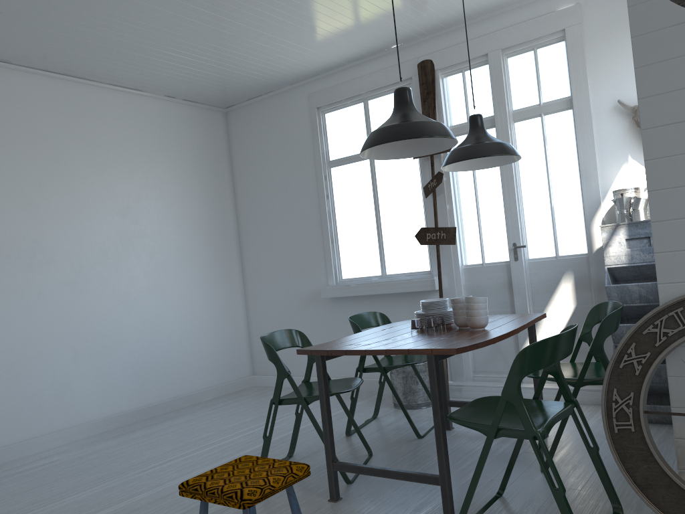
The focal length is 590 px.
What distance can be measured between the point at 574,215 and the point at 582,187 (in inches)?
10.6

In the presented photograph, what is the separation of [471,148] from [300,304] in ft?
11.0

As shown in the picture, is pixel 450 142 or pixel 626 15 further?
pixel 626 15

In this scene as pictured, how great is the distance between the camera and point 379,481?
151 inches

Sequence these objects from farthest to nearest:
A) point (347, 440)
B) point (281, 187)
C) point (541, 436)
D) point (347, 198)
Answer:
point (281, 187), point (347, 198), point (347, 440), point (541, 436)

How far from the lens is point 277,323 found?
752cm

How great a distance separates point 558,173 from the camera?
5423 mm

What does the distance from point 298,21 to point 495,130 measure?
212 cm

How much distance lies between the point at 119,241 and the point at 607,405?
522 centimetres

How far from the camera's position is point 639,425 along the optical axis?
279cm

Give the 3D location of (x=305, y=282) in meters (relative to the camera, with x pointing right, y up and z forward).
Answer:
(-0.45, -0.18, 7.21)

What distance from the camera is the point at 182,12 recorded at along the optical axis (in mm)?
4963

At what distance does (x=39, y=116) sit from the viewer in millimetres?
5845

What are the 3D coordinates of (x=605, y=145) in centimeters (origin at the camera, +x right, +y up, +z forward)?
(227, 105, 512)

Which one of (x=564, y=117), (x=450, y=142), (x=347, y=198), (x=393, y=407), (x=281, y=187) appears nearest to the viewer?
(x=450, y=142)

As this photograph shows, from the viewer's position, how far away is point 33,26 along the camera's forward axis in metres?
4.93

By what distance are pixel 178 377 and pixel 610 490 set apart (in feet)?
16.6

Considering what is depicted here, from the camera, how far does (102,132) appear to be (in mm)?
6382

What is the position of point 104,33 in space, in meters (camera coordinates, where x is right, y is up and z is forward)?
(-2.09, 2.06, 5.21)

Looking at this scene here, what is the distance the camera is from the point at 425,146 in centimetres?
417

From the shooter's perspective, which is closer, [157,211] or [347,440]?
[347,440]

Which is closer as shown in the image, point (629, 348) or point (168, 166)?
point (629, 348)

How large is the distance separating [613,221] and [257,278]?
4.33 metres
